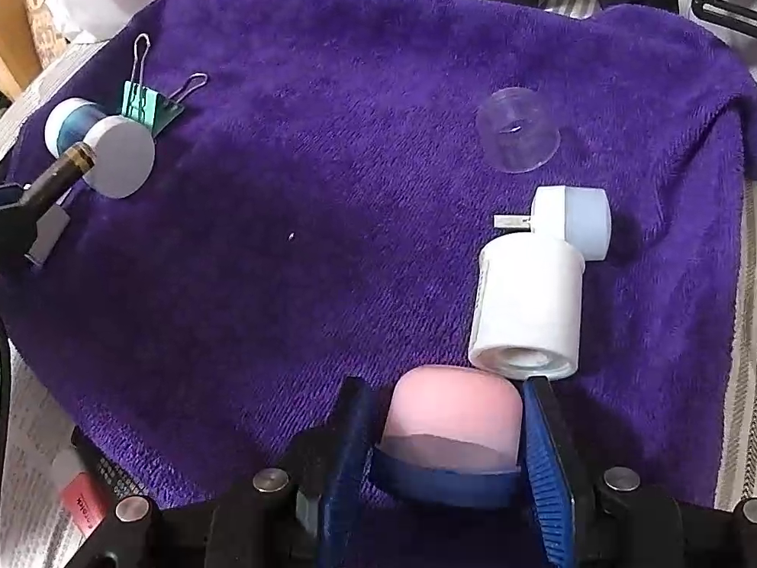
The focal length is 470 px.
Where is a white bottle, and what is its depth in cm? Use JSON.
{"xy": [528, 306], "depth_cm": 11.1}
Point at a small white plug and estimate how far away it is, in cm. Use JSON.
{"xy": [578, 218], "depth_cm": 12.9}
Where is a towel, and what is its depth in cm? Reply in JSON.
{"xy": [322, 96], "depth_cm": 20.0}
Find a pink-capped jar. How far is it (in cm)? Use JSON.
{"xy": [455, 409], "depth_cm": 10.4}
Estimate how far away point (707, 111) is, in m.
0.138
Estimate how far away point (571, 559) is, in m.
0.066
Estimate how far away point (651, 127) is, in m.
0.158
